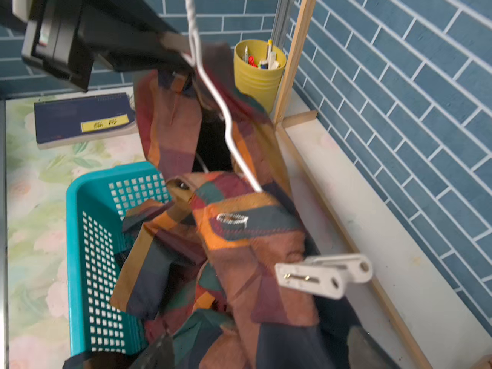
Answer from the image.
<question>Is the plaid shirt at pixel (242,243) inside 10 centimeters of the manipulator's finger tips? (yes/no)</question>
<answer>yes</answer>
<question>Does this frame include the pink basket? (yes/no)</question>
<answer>no</answer>
